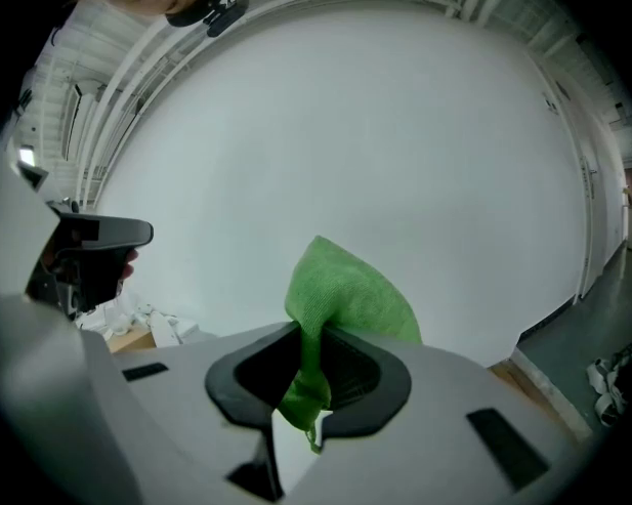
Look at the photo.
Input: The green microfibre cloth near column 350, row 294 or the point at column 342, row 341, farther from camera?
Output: the green microfibre cloth near column 350, row 294
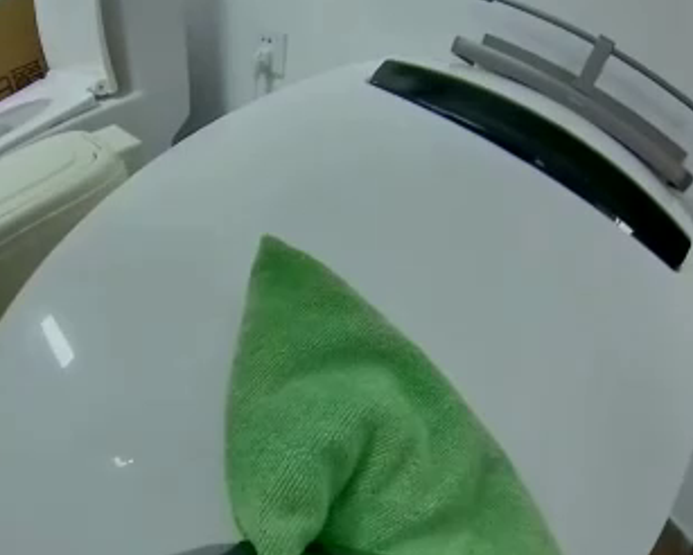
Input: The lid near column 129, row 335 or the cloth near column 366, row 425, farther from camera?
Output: the lid
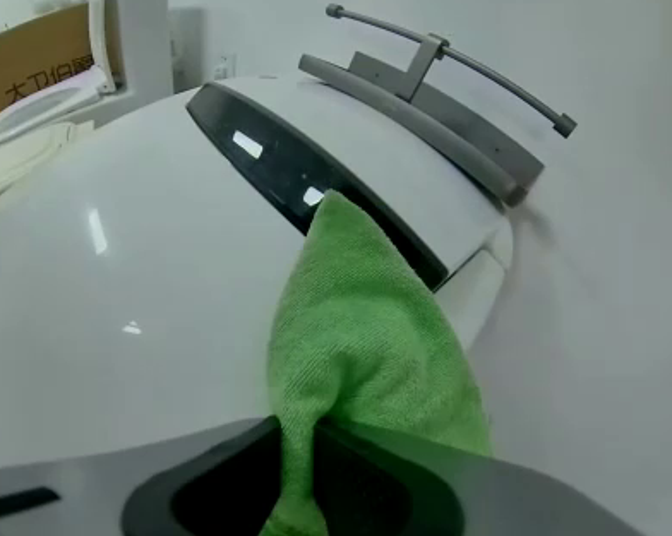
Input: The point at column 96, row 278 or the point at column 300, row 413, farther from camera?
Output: the point at column 96, row 278
